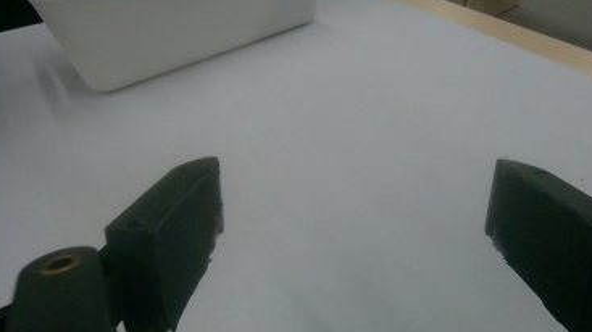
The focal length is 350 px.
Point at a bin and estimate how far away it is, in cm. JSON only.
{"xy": [175, 15], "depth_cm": 32.8}
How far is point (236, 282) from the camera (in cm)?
20.1
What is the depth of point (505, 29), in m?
0.453
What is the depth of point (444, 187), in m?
0.245
